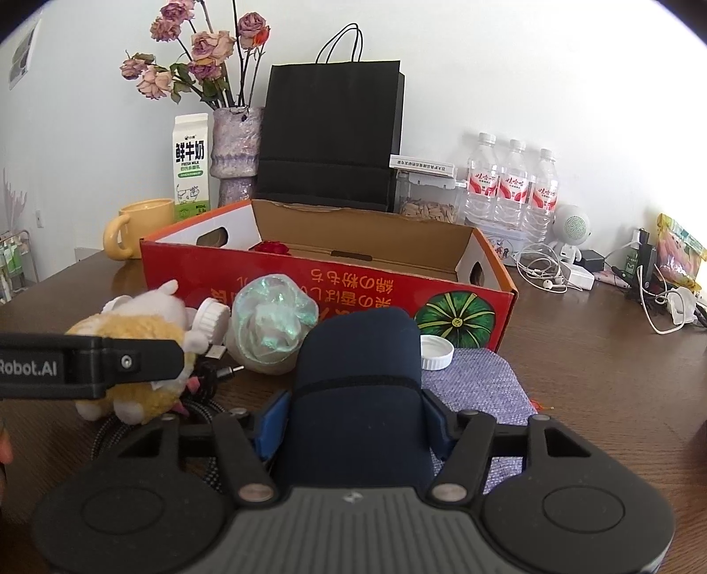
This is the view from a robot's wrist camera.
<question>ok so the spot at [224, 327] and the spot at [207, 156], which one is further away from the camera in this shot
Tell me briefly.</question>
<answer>Farther: the spot at [207, 156]</answer>
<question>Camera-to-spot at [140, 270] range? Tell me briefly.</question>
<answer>Roughly 14.9 inches from the viewpoint.</answer>
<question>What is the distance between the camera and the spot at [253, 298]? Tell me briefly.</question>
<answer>Roughly 7.9 inches from the viewpoint.</answer>
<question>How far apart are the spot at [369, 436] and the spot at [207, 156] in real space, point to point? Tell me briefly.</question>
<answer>~24.9 inches</answer>
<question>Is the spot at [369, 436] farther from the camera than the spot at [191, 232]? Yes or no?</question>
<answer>No.</answer>
